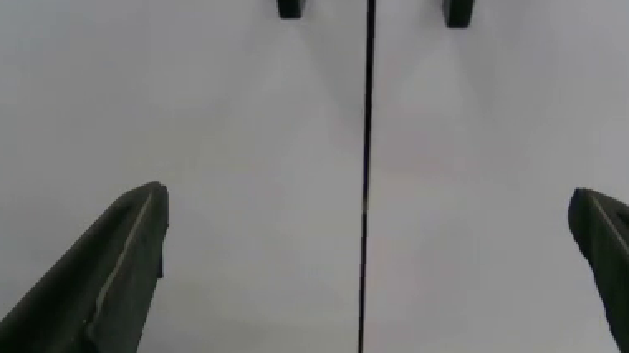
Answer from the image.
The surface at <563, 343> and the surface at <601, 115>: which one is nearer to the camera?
The surface at <601, 115>.

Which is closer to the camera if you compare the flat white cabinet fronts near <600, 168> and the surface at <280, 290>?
The flat white cabinet fronts near <600, 168>.

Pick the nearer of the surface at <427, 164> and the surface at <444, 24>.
The surface at <444, 24>.

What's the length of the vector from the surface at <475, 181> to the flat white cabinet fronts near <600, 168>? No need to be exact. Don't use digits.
Eight centimetres.

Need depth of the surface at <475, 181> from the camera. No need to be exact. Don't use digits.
Thirty-seven centimetres.

